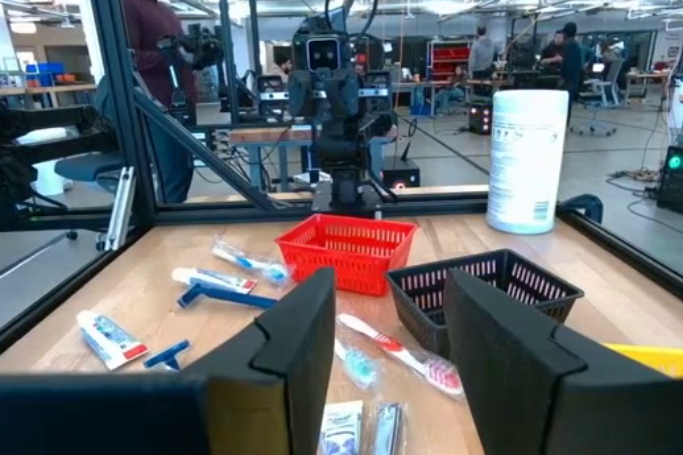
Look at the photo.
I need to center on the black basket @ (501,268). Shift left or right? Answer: Right.
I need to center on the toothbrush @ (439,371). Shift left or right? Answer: Right.
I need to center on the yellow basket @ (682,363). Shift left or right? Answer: Right.
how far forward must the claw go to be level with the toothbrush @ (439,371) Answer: 19.3 centimetres.
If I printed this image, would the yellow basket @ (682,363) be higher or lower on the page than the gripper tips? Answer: Lower.
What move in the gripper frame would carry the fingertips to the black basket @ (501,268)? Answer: 15.4 centimetres to the right, then 16.7 centimetres down, then 33.0 centimetres forward.
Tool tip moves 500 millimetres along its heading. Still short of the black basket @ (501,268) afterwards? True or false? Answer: False.
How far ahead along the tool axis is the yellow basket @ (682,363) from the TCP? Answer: 14.4 centimetres.
